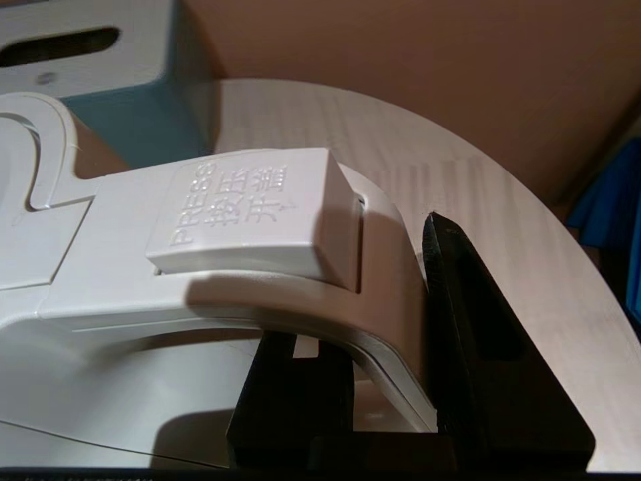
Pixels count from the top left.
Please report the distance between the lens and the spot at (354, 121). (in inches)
Approx. 14.5 inches
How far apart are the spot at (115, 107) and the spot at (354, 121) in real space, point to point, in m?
Approx. 0.181 metres
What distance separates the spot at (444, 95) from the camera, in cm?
Approx. 46.8 centimetres
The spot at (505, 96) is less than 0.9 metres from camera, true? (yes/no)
Yes
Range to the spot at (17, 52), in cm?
Approx. 32.1 centimetres
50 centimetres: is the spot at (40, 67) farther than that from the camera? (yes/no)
No
